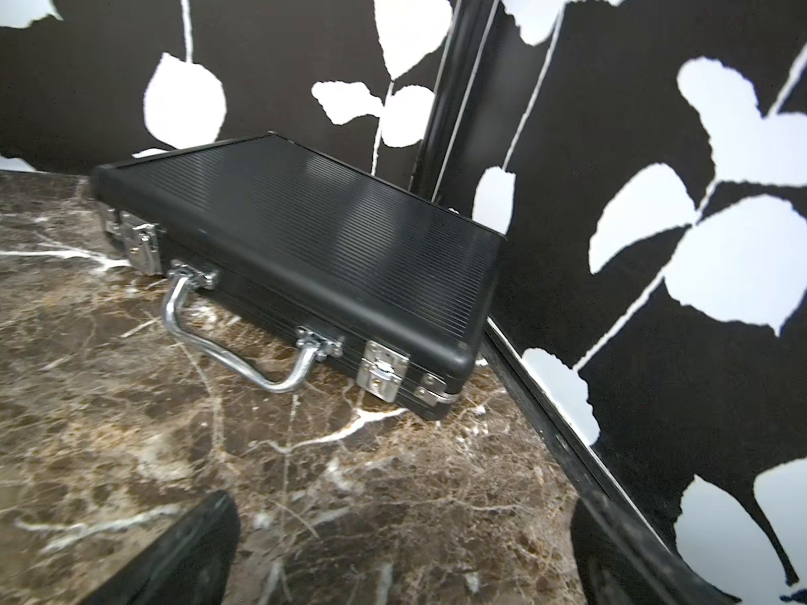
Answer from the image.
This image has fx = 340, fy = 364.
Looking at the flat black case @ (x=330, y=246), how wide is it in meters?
Approximately 0.290 metres.

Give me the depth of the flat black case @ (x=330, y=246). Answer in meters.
Approximately 0.249 metres.

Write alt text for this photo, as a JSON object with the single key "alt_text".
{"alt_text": "A black case with a silver handle and latches on a brown marbled surface, in front of black panels with white leaves."}

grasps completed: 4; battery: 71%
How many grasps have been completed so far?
4 grasps

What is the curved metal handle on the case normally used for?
Carrying the case by hand

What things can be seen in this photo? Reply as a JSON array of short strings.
["black case with metal handle and latches", "brown marble-patterned surface", "black panels with white leaf pattern", "dark gripper fingers"]

